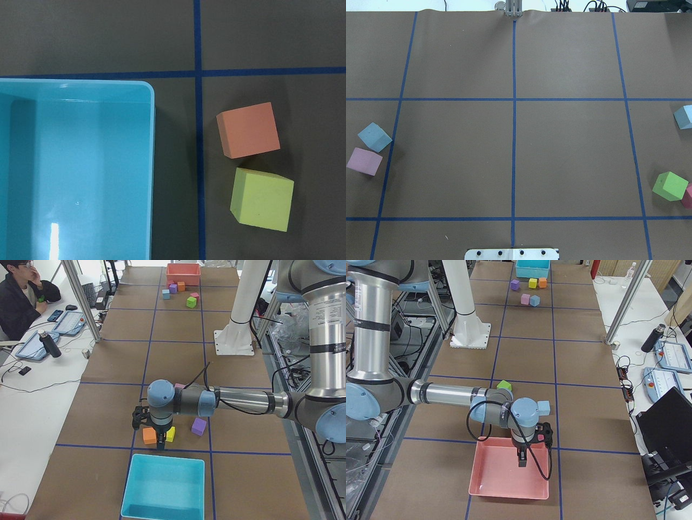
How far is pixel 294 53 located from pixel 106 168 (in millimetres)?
330

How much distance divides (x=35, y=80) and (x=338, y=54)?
1.358 feet

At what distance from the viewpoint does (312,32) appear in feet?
1.230

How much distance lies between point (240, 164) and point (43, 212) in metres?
0.305

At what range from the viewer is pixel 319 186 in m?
0.372

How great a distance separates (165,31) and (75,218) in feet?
1.031

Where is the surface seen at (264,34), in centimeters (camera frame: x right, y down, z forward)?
(13.7, -14.5, 37.7)

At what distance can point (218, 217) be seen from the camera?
0.376 metres

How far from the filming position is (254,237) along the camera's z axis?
1.228ft

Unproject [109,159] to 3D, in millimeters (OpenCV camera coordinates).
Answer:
(-95, 43, 379)

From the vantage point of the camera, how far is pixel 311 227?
0.371 m

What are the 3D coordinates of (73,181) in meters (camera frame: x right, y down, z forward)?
(-0.151, 0.076, 0.379)

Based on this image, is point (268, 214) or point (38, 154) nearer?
point (268, 214)

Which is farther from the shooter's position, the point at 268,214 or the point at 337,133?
the point at 337,133

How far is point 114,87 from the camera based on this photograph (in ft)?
0.942

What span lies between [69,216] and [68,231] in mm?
22

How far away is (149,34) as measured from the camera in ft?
1.257

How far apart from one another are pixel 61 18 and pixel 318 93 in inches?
16.04

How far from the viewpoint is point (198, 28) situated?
0.381 metres

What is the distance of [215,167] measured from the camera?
1.239 ft
